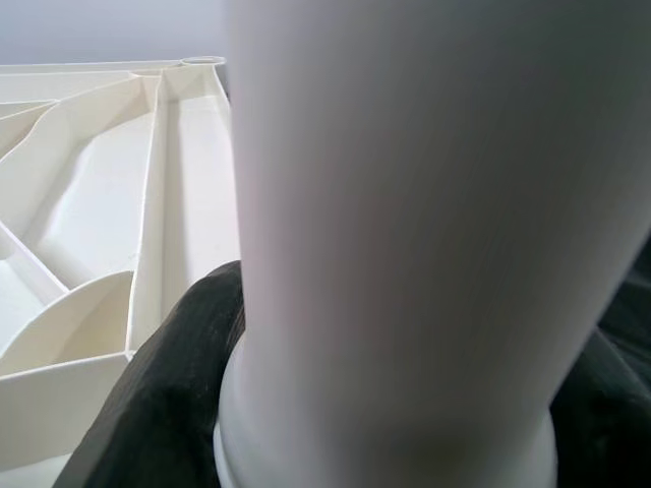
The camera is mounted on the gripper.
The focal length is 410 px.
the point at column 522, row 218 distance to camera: 5 centimetres
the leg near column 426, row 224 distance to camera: 5 centimetres
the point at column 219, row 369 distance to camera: 6 centimetres
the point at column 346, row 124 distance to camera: 5 centimetres
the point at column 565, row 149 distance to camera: 5 centimetres
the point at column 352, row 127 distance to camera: 5 centimetres
